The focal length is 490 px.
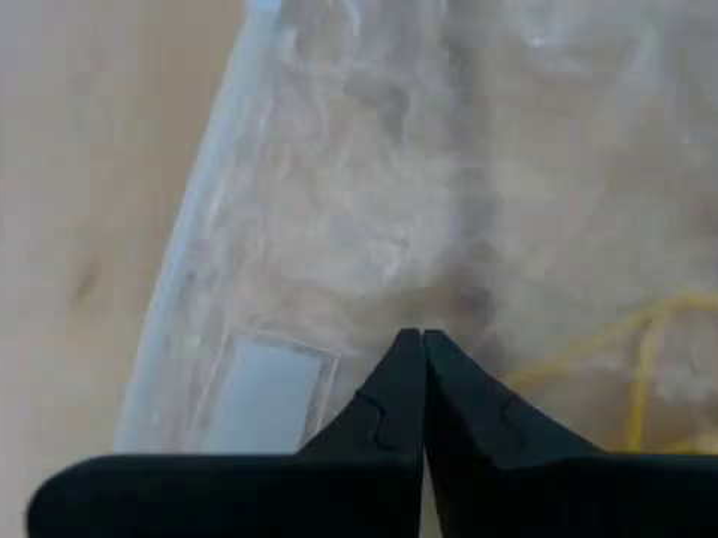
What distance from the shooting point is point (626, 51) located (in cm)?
10.9

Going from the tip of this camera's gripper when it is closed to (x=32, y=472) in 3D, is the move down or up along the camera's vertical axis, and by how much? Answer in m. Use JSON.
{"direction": "down", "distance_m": 0.027}

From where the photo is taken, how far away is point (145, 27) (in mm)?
130

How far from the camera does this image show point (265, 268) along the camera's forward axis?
0.117 meters

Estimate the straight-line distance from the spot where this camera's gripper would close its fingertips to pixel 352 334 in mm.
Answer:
18

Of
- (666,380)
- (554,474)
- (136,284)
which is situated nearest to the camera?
(554,474)

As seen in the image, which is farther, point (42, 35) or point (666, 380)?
point (42, 35)

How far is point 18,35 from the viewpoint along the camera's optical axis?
5.25 inches

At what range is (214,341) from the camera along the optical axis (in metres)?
0.115

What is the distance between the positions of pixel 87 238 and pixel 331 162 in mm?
63

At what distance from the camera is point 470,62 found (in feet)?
0.374

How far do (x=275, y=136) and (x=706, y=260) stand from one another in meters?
0.102

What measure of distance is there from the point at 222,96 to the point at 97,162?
3.6cm

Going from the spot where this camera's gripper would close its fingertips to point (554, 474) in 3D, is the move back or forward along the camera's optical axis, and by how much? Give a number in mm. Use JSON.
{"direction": "back", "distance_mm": 66}

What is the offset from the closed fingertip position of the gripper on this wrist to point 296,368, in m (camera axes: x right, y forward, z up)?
(-0.029, 0.003, -0.003)

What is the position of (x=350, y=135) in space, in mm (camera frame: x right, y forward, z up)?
(-2, 119, 33)

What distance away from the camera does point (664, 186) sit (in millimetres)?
104

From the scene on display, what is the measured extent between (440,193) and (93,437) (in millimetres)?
97

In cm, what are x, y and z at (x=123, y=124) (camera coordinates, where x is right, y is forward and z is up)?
(-6.0, 12.7, 3.7)

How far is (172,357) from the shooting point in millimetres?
114

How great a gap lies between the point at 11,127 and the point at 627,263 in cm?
15.5

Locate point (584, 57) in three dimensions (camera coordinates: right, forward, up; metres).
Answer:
(0.052, 0.110, 0.049)

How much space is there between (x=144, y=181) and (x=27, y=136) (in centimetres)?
3.4

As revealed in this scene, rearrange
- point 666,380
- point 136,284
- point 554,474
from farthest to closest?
point 136,284 > point 666,380 > point 554,474

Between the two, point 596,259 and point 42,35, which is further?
point 42,35

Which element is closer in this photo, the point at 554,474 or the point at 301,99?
the point at 554,474

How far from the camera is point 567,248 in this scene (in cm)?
10.6
